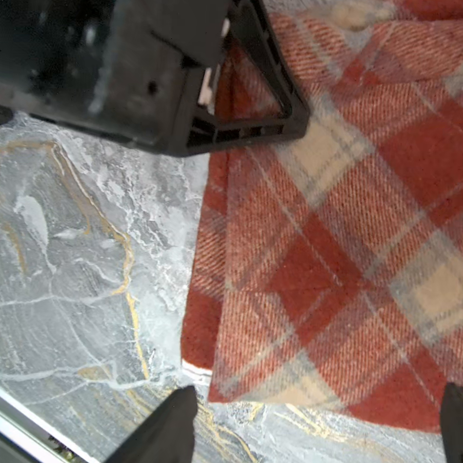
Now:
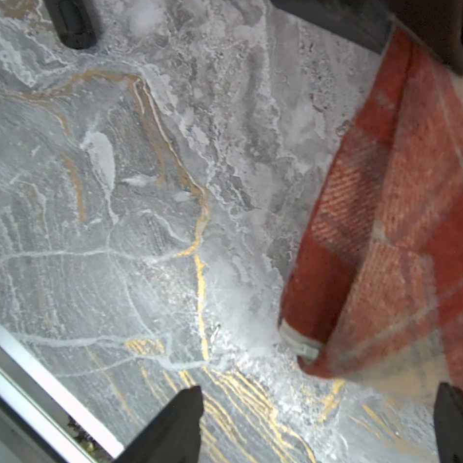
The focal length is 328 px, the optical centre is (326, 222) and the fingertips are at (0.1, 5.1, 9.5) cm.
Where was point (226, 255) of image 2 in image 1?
[152, 289]
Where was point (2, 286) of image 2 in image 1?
out of view
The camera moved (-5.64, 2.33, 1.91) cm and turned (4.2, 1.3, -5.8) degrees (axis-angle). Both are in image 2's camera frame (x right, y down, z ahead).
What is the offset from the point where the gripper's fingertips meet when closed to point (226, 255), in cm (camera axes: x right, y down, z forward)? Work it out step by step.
Match in image 1: (152, 289)
Lens distortion: small
Corrected for the turn = (152, 289) rotated by (-4.2, -1.3, 5.8) degrees = (132, 296)
Disparity in x = 132 - 226 = -94 px
Pixels from centre = 132 - 326 = -194 px
Depth = (focal length · move right - pixels from centre · move ahead) / disparity = (328 · (-5.64) - (-194) · 1.91) / (-94) = (-1849.92 - (-370.54)) / (-94) = -1479.38 / (-94) = 15.7 cm
Right of the camera ≈ -4.8 cm
Down from the camera ≈ 1.4 cm
Offset = (right, down, depth) - fingertips = (-4.8, 1.4, 15.7) - (0.1, 5.1, 9.5) = (-4.9, -3.7, 6.2) cm
Between the fingers? no
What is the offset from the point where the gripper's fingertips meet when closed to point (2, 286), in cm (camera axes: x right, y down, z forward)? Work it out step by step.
Match in image 1: out of view, so can't triangulate
Depth ≈ 15.6 cm
Right of the camera ≈ -15.4 cm
Down from the camera ≈ 2.8 cm
Offset = (right, down, depth) - fingertips = (-15.4, 2.8, 15.6) - (0.1, 5.1, 9.5) = (-15.5, -2.3, 6.1) cm
Between the fingers? no
